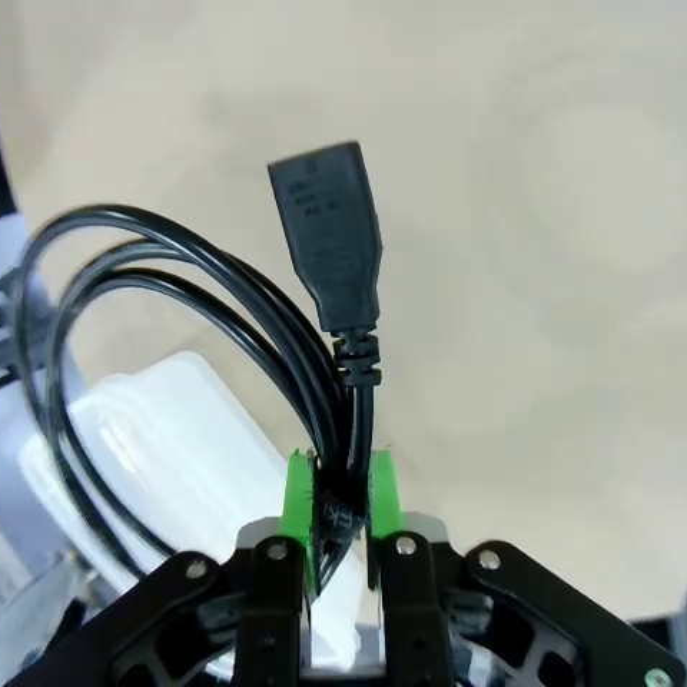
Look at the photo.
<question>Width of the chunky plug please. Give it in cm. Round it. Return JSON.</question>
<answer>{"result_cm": 2}</answer>
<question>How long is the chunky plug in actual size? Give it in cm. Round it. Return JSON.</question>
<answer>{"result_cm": 5}</answer>
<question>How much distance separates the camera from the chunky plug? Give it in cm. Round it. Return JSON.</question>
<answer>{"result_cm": 13}</answer>
